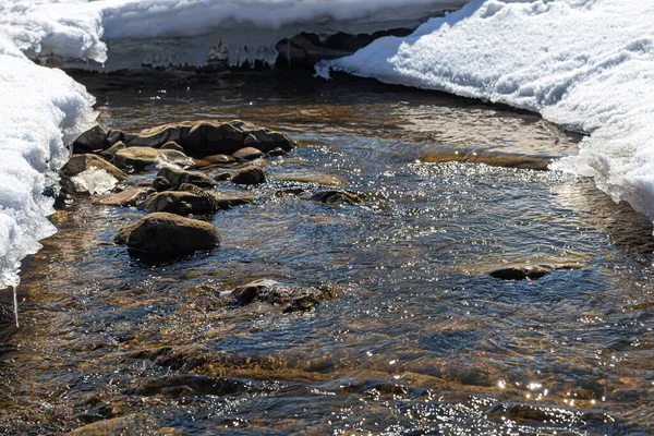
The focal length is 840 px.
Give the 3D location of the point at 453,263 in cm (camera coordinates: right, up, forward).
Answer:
(95, -34, 626)

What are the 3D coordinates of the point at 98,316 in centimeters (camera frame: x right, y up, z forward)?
(-151, -65, 552)

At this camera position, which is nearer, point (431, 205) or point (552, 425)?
point (552, 425)

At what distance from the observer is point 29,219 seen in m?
6.18

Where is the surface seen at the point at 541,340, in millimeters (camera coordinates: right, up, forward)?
(1274, -729, 4969)

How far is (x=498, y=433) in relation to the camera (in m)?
4.03

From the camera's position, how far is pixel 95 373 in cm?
476

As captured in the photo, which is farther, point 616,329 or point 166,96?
point 166,96

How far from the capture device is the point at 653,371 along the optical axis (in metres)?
4.59

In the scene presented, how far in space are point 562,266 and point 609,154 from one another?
278 cm

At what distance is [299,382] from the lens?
4598mm

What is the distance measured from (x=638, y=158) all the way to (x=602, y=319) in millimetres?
3061

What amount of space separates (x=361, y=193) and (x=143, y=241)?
2398mm

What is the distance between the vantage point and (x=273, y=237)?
23.1 feet

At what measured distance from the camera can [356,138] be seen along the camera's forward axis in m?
10.6

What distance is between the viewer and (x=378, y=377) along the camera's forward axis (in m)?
4.57

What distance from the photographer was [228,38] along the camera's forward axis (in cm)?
1527

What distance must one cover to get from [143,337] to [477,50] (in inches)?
368

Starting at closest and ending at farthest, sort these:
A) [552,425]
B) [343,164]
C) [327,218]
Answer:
[552,425]
[327,218]
[343,164]

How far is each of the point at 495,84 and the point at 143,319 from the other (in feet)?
27.1

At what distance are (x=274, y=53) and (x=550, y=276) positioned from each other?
10443mm

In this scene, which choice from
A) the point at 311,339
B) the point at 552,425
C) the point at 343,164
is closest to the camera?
the point at 552,425
